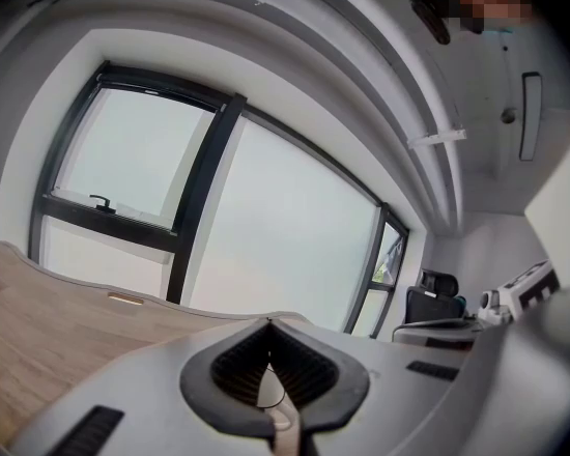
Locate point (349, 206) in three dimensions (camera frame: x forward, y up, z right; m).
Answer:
(1.392, 0.197, 0.588)

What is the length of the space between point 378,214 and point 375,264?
54.7 cm

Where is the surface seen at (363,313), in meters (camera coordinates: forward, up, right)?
(1.658, -1.012, 0.973)

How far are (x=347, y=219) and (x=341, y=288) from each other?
65.0 cm

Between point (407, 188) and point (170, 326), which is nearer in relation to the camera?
point (170, 326)

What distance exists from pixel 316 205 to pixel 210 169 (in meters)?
0.780

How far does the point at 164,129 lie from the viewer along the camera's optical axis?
0.639 metres

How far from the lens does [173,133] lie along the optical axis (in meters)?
0.669

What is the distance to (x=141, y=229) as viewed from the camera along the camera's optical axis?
574 millimetres

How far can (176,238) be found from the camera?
647 mm

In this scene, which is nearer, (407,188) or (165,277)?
(165,277)

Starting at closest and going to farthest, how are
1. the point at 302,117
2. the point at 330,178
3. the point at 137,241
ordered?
the point at 137,241
the point at 302,117
the point at 330,178

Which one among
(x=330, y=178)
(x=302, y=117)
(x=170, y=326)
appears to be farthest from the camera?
(x=330, y=178)

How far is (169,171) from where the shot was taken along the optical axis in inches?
26.75

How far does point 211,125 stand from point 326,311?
1641 mm

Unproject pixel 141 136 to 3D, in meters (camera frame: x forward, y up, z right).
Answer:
(0.578, 0.518, -0.744)

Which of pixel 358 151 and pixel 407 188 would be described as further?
pixel 407 188

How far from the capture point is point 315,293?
48.12 inches

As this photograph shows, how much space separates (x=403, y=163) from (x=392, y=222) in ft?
2.576

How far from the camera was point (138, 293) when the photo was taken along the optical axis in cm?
35.1

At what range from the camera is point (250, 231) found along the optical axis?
3.040ft

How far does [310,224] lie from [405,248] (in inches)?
72.59

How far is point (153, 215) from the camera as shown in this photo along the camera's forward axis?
0.651 m
